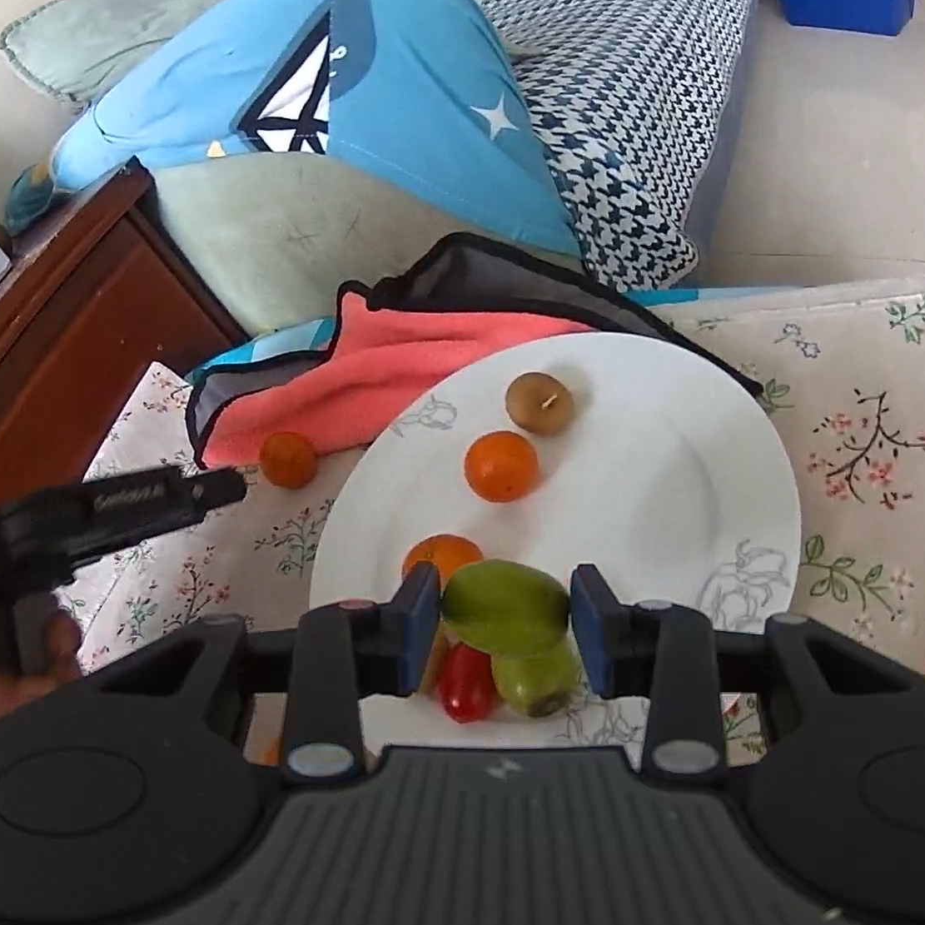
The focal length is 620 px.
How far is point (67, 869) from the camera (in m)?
0.03
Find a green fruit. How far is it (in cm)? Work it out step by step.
Pixel: (499, 606)
Edges: (504, 560), (504, 656)
Size in the image = 656 - 560 = 96 px
Real size ~ 2.3 cm
Distance from the camera = focal length * real size / size in the image = 620 * 2.3 / 96 = 14.9 cm
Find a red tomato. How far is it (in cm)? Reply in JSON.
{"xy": [466, 685], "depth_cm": 20.1}
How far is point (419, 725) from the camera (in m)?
0.21
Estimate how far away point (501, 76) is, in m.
0.29
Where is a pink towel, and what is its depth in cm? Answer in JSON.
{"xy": [387, 358], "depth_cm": 32.3}
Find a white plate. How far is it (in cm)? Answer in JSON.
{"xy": [669, 486], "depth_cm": 23.3}
